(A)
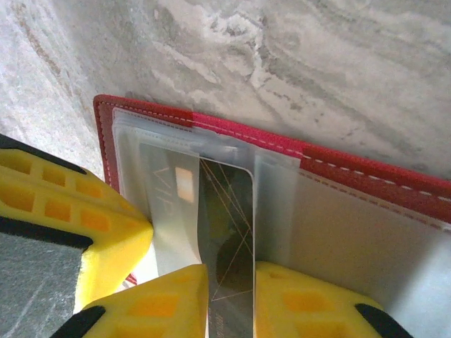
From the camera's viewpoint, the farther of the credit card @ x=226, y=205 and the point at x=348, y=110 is the credit card @ x=226, y=205.
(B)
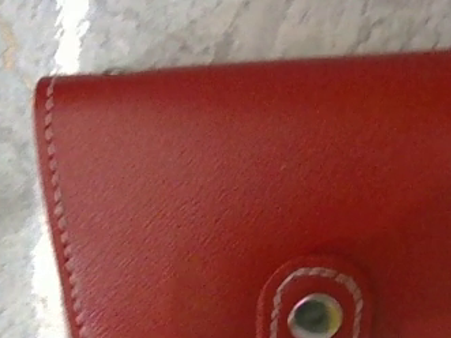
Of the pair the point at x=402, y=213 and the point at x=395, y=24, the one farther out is the point at x=395, y=24.
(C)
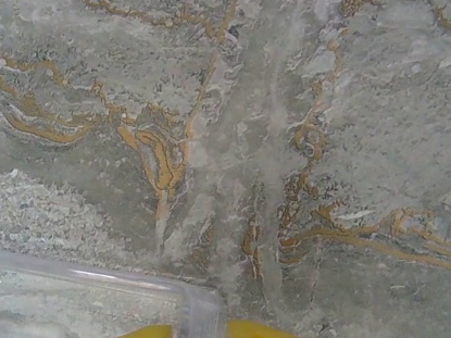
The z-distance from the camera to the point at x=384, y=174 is 0.137m.
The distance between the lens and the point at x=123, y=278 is 0.148m.
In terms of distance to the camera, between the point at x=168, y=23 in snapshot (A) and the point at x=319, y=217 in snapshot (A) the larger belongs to the point at x=168, y=23 in snapshot (A).
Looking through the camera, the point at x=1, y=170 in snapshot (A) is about 0.084m away.
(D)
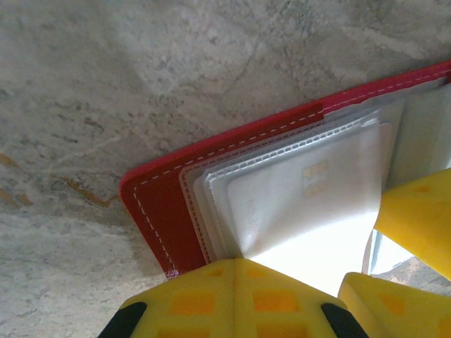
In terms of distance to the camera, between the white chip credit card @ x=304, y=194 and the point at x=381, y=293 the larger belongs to the white chip credit card @ x=304, y=194.
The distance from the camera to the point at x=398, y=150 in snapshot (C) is 0.136m.
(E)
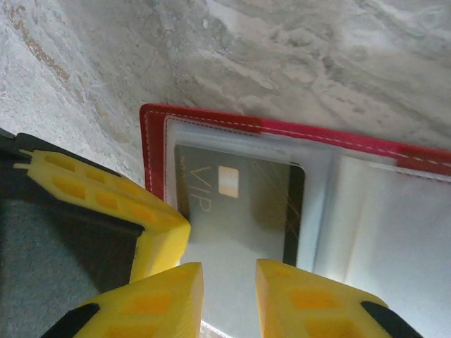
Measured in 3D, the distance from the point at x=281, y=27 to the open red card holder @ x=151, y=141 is 0.072m.
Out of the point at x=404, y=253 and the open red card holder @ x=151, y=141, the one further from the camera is the open red card holder @ x=151, y=141.
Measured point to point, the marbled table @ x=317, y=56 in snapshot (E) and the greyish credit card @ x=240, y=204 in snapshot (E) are 0.057m apart.
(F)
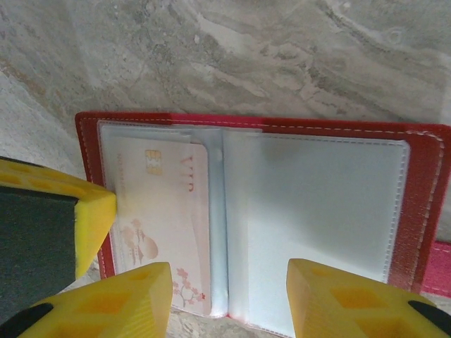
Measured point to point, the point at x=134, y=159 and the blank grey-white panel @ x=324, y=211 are 0.087m apart.
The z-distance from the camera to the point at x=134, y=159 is 0.129m.
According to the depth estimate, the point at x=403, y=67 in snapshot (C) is 0.136m from the camera.
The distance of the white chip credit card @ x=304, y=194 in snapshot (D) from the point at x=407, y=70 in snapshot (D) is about 0.049m.
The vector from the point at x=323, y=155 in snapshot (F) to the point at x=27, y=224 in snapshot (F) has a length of 0.106m.
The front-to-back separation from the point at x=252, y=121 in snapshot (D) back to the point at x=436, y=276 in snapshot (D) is 0.112m.
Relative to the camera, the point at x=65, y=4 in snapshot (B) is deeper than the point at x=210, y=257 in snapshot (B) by 0.028m.
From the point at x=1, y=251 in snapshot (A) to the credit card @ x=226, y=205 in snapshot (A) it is 0.059m.
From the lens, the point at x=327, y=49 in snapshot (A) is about 0.061m away.
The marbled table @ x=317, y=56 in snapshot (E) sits 0.081m from the camera.
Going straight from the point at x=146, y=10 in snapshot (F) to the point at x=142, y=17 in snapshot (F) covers 0.003m.
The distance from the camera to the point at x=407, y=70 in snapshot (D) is 0.083m.
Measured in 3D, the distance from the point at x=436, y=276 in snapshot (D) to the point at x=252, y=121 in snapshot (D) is 0.197m.
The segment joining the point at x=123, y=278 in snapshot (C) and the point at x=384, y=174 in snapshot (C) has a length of 0.095m.
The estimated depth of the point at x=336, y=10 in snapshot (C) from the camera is 0.139m.
